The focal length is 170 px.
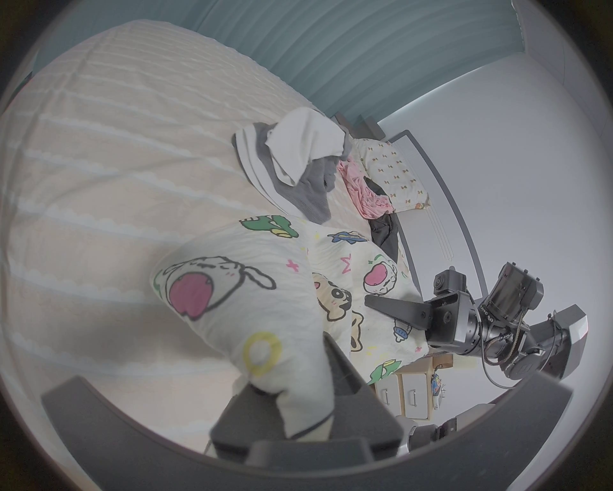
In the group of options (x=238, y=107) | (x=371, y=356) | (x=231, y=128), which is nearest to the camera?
(x=371, y=356)

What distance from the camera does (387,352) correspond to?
13.8cm

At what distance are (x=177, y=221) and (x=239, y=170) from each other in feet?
0.531

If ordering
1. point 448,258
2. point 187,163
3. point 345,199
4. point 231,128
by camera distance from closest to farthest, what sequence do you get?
point 187,163, point 231,128, point 345,199, point 448,258

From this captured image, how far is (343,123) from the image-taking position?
1.305 metres

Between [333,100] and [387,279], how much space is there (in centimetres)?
161.3

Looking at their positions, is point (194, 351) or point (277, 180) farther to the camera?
point (277, 180)

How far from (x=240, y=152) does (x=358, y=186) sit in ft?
1.616

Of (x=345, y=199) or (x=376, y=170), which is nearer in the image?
(x=345, y=199)

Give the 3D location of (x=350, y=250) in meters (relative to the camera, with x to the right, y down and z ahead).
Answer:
(0.053, 0.006, 0.193)

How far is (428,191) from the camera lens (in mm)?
1004

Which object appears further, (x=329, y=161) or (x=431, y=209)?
(x=431, y=209)

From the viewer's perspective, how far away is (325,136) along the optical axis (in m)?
0.328

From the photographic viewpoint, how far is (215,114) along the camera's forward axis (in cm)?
28.7

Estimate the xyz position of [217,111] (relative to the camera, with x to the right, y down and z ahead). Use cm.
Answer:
(-21.2, -32.1, 29.5)

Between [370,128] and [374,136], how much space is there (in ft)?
0.407

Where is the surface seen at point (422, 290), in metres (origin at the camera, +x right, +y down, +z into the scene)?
(0.797, 0.305, 0.971)

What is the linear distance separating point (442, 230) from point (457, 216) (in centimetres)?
14.7

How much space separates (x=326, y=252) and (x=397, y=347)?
0.139 meters

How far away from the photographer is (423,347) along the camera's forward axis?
133 mm

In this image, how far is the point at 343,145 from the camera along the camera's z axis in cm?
37.0

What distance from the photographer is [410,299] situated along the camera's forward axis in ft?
0.536

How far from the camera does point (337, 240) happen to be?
217mm
